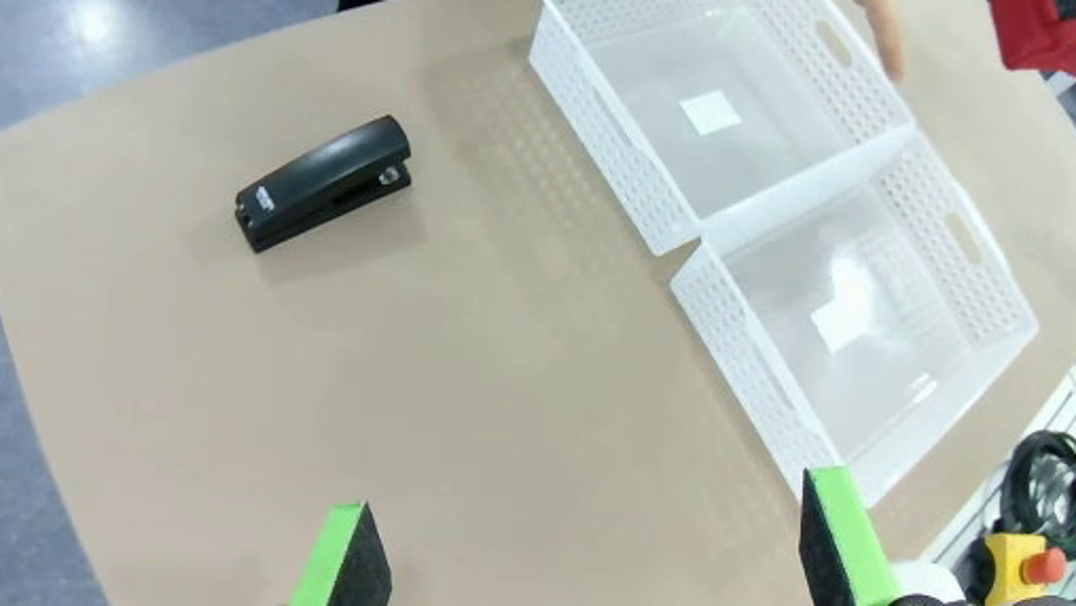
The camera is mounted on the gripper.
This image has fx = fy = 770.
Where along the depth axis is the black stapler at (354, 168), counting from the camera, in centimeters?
46.7
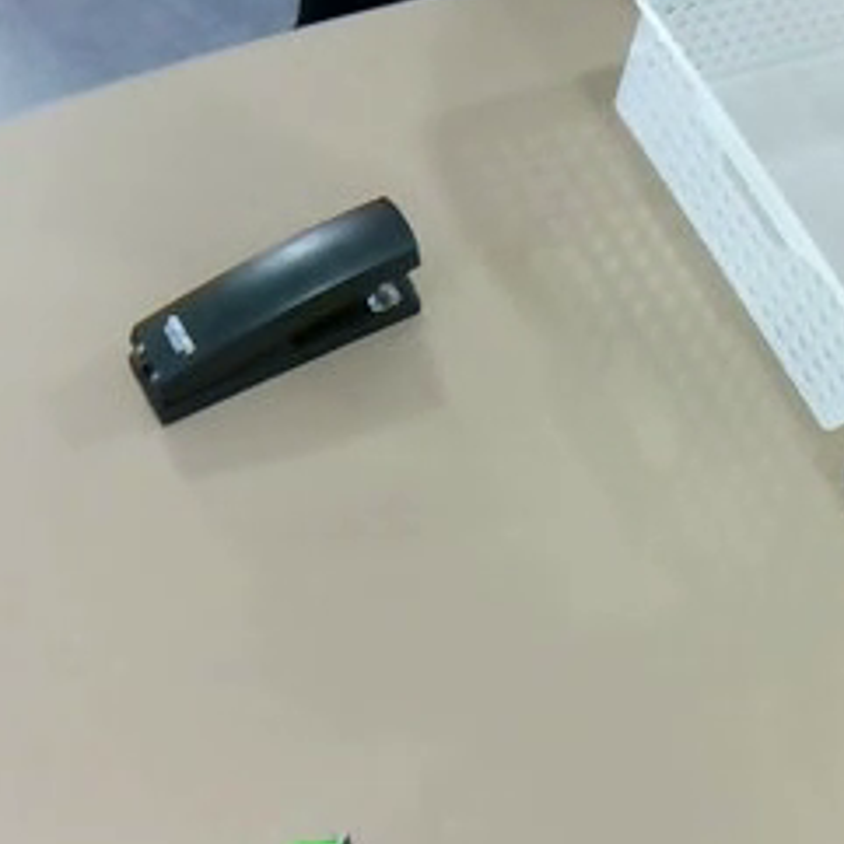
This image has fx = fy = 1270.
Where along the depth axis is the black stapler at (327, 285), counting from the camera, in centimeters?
46.7
